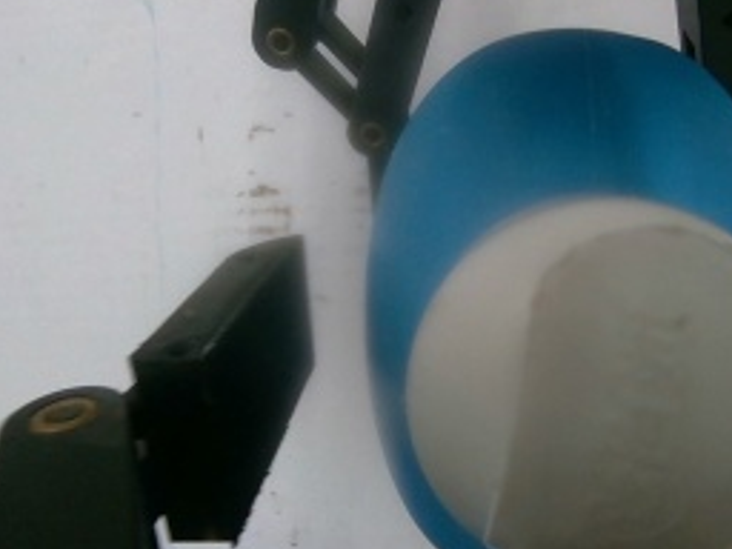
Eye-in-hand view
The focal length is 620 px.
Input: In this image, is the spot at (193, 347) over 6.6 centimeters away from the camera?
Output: Yes
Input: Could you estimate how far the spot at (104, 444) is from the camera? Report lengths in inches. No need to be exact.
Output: Somewhere near 3 inches.
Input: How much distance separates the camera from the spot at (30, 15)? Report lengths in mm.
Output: Close to 376 millimeters.
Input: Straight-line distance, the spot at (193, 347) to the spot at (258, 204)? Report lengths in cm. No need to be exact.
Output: About 27 centimeters.
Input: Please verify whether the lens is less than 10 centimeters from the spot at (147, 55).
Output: No
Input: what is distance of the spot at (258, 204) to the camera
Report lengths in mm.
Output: Around 356 millimeters.
